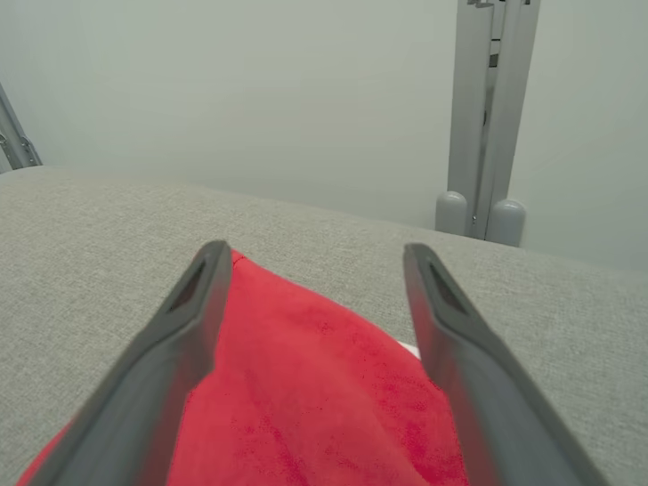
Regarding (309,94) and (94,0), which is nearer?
(309,94)

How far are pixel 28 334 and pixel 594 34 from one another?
0.529 meters

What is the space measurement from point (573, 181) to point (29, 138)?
1.103 metres

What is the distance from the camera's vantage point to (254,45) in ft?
1.918

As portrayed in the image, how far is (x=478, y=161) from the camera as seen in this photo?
546mm

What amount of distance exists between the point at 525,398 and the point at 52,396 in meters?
0.230

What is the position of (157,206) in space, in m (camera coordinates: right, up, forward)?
(-0.145, 0.032, 0.376)

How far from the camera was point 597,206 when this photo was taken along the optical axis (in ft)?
1.672

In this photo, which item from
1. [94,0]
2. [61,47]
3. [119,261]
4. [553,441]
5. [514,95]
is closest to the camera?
[553,441]

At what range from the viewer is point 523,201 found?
546 mm

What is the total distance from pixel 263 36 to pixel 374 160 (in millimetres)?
223

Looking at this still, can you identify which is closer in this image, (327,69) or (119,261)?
(119,261)

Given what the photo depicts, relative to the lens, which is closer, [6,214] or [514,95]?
[6,214]

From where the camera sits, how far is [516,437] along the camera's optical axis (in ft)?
0.211

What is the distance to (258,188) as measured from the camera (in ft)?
2.409

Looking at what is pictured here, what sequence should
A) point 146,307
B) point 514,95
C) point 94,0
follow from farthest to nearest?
point 94,0
point 514,95
point 146,307

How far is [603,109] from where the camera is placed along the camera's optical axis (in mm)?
450

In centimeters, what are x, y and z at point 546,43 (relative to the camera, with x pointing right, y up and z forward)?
(22.4, 20.1, 43.8)

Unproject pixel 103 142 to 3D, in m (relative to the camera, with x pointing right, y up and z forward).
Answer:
(-0.449, 0.204, 0.863)

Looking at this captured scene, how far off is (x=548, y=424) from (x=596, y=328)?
0.198 m

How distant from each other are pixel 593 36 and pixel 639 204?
0.190 metres

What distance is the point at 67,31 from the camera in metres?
0.728

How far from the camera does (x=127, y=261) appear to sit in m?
0.306
